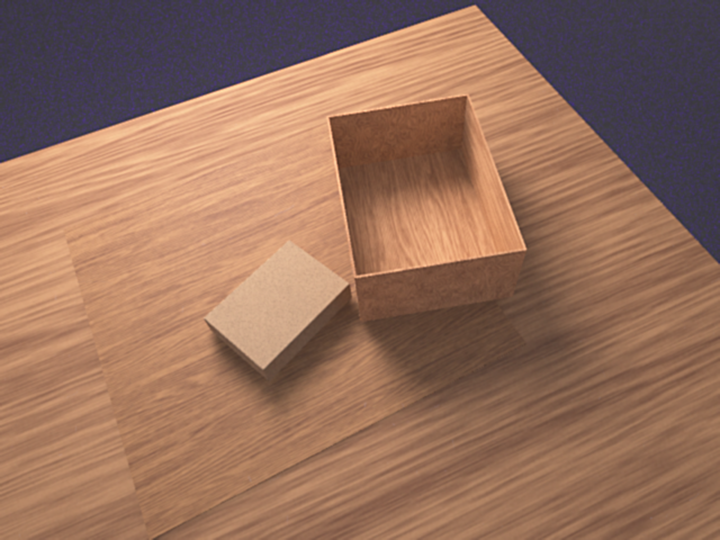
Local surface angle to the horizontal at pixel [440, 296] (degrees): 90°
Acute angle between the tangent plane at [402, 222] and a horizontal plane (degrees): 0°
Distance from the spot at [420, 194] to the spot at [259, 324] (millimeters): 259 mm
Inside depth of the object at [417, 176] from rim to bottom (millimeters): 88 mm
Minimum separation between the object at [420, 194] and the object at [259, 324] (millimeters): 5 mm
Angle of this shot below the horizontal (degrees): 57°
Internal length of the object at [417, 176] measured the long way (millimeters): 220 mm
